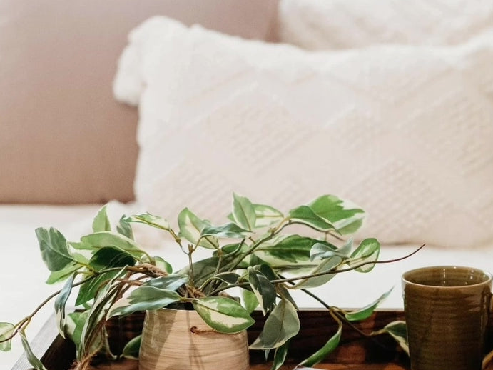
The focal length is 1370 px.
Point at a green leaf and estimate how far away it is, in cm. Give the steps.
Pixel: (143, 301)
Opposite edges: (109, 310), (177, 293)
Apparent span = √((177 − 109)² + (310 − 293)²) = 70 px
True span ≈ 6.0 cm
Depth = focal length × true span / apparent span = 1370 × 6.0 / 70 = 117.4 cm
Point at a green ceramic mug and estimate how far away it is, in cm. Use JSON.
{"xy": [453, 322], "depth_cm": 126.5}
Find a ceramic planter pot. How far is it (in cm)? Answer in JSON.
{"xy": [191, 359], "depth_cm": 120.4}
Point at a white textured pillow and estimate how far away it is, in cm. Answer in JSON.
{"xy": [322, 129], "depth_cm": 185.6}
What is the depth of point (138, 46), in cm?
199.4
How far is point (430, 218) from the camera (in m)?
1.864
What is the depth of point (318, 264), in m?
1.252
